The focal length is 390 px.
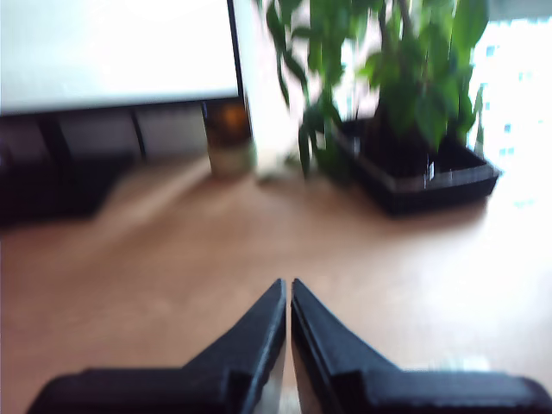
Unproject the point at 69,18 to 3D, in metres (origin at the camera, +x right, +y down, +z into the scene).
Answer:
(-0.200, -0.179, 0.368)

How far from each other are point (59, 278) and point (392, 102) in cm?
35.6

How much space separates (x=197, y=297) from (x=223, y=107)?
0.21 m

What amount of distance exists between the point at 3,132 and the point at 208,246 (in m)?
0.39

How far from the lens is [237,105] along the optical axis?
1.380 feet

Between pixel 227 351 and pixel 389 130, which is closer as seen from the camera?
pixel 227 351

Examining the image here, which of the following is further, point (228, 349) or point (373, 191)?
point (373, 191)

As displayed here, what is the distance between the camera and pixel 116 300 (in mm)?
321

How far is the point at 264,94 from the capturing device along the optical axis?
1.861 ft

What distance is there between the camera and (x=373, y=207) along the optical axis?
406 millimetres

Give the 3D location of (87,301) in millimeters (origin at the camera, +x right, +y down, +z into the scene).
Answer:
(-160, 76, 323)

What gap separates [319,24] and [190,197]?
233 mm

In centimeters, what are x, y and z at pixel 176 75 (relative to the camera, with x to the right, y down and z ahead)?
(-10.7, -13.6, 39.8)

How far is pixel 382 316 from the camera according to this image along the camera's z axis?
0.28 m

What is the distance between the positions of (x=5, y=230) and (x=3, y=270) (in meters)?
0.08

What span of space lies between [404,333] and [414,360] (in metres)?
0.02

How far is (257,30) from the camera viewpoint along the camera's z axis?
1.643 ft

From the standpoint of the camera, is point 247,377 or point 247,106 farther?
point 247,106

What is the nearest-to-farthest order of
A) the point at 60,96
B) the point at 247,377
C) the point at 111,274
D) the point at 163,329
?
the point at 247,377, the point at 163,329, the point at 111,274, the point at 60,96

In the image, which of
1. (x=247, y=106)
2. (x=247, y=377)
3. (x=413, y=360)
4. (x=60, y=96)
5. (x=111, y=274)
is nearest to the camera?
(x=247, y=377)

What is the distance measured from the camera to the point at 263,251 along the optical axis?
35.9 cm

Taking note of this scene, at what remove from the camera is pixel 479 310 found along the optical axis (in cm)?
28.1

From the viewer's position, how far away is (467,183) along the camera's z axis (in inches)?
14.99
